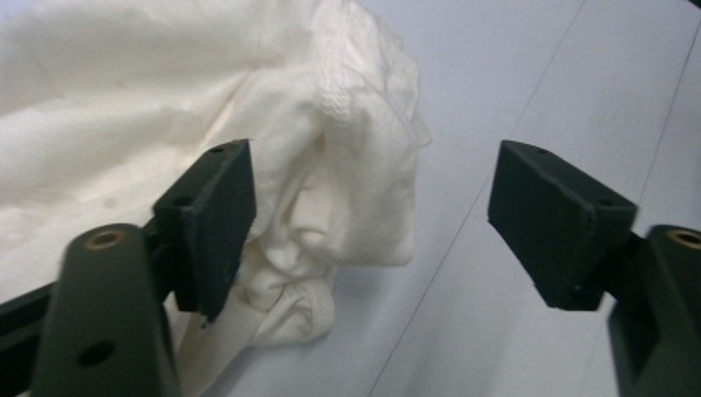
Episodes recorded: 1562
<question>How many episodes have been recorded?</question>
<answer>1562 episodes have been recorded.</answer>
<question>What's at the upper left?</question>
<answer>Crumpled cream fabric</answer>
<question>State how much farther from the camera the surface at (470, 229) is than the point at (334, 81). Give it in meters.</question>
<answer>Estimated 0.086 meters.</answer>
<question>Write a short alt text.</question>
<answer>A dark gripper is open above a pale surface, with crumpled cream fabric on the left.</answer>
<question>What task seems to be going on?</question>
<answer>The gripper seems to be handling a piece of fabric, perhaps to pick it up or fold it.</answer>
